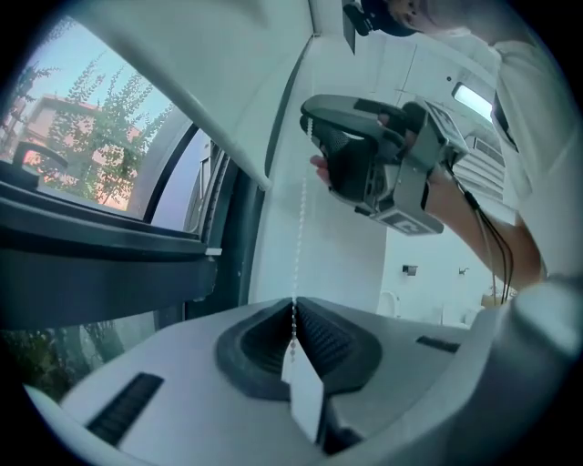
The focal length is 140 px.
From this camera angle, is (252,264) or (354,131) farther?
(252,264)

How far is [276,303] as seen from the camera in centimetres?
9.5

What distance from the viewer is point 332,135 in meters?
0.14

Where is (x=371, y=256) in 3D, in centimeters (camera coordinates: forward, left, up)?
(21.1, -13.3, -4.1)

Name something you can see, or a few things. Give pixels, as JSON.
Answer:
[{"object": "white tag", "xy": [306, 397]}]

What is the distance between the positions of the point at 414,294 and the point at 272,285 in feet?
7.06

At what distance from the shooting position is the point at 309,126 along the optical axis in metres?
0.13

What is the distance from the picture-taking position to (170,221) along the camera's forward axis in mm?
266

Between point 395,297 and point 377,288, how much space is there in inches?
62.79

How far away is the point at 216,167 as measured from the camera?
20.3 cm

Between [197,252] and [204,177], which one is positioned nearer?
[197,252]

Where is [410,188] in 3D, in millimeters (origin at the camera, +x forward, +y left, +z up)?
(93, -101, 37)

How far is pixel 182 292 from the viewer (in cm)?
15.3

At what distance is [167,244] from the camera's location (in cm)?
11.9

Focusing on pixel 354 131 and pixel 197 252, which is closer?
pixel 354 131

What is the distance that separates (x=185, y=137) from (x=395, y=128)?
42.0cm

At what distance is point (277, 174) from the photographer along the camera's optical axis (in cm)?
26.9

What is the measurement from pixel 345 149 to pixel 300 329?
0.19 meters
